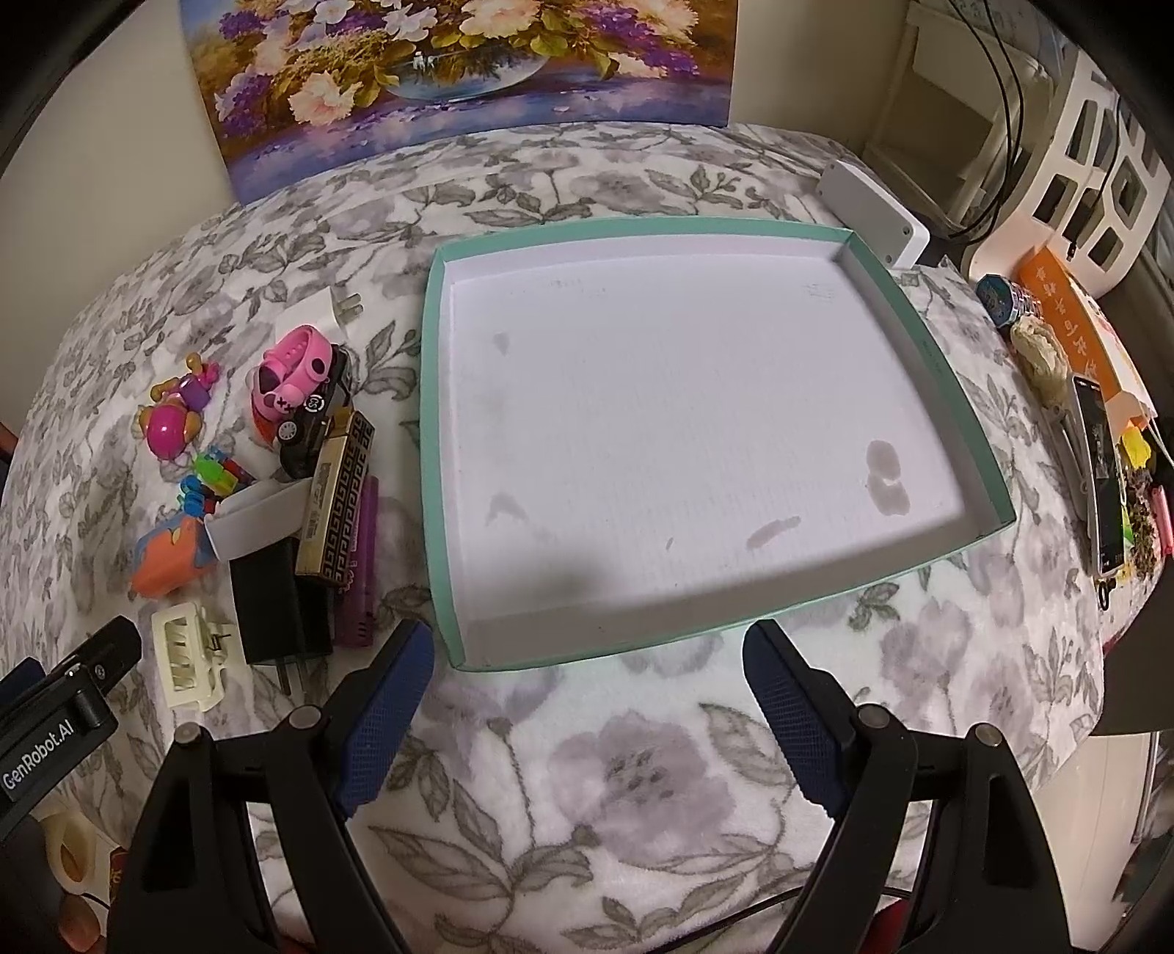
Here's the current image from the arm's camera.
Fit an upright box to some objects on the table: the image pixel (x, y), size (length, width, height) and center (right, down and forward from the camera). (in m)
1. black power adapter: [282, 616], [0.060, 0.047, 0.030], [-0.132, 0.062, 0.159] m
2. white tray: [635, 433], [0.321, 0.238, 0.020], [0.083, -0.055, 0.216] m

